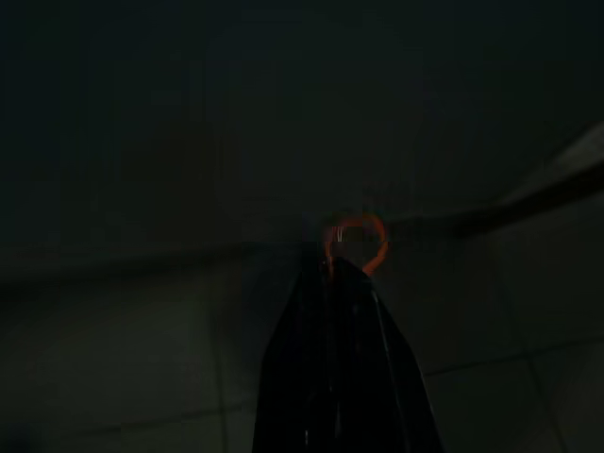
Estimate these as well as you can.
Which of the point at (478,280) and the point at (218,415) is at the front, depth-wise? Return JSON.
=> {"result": "point at (218,415)"}
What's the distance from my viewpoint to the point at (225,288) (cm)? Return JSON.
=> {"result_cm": 85.0}
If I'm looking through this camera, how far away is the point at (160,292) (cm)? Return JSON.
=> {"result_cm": 85.0}
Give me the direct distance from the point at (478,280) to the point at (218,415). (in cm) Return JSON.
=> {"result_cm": 63.8}
